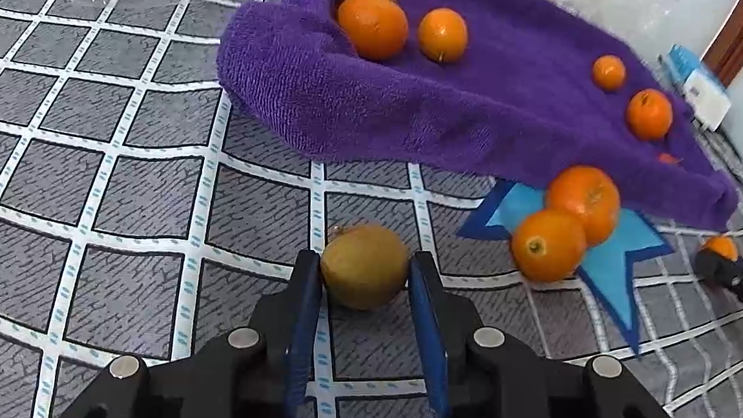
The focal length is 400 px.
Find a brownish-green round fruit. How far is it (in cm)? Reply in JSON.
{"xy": [366, 266], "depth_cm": 10.8}
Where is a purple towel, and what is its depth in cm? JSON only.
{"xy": [474, 101], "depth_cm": 15.8}
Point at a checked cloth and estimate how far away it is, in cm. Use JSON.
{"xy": [48, 179], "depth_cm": 11.2}
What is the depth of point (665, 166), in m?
0.19
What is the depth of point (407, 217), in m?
0.16
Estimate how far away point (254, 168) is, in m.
0.15
